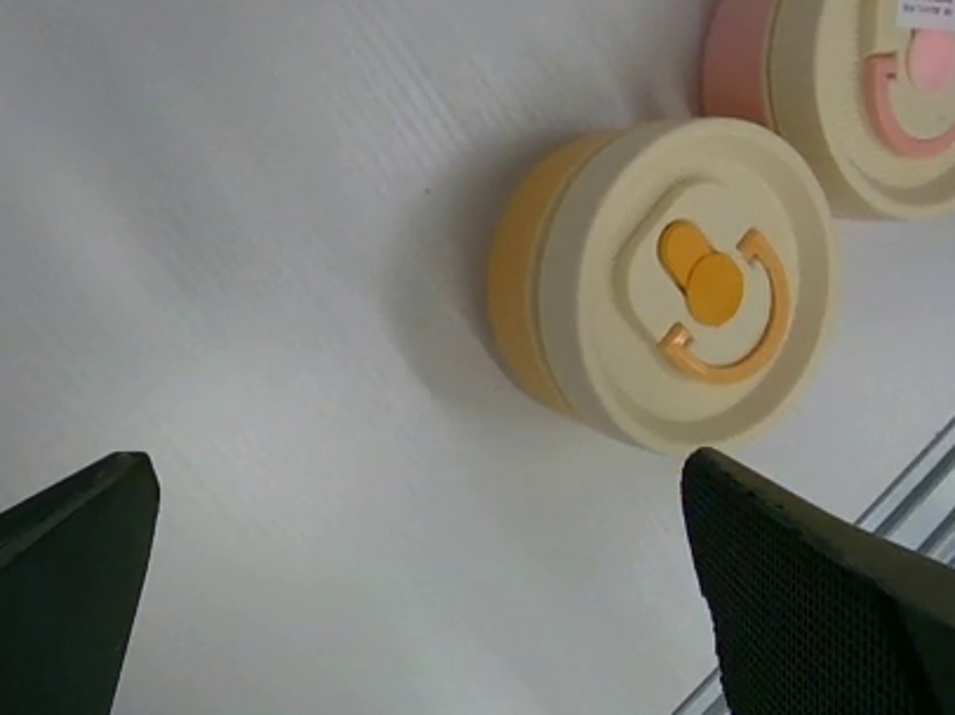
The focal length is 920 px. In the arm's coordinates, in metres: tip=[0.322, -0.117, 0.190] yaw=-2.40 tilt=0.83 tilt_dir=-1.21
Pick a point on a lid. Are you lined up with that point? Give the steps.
Lid: pixel (688, 266)
Going straight down, the gripper lands at: (220, 360)
Error right in the image ≈ 0.144 m
Error up in the image ≈ 0.031 m
Image right, in the arm's axes = (cos(yaw), sin(yaw)) = (cos(-2.40), sin(-2.40)) = (-0.737, -0.675)
Image up, in the arm's axes = (-sin(yaw), cos(yaw)) = (0.675, -0.737)
Move = error right · image right + error up · image up = 0.144 · (-0.737, -0.675) + 0.031 · (0.675, -0.737) = (-0.085, -0.120) m
Target = tip + move = (0.322, -0.117) + (-0.085, -0.120) = (0.237, -0.237) m
Distance to move = √((-0.085)² + (-0.120)²) = 0.147 m
Lined up (within 0.02 m)? 0.147 ≥ 0.02, so no
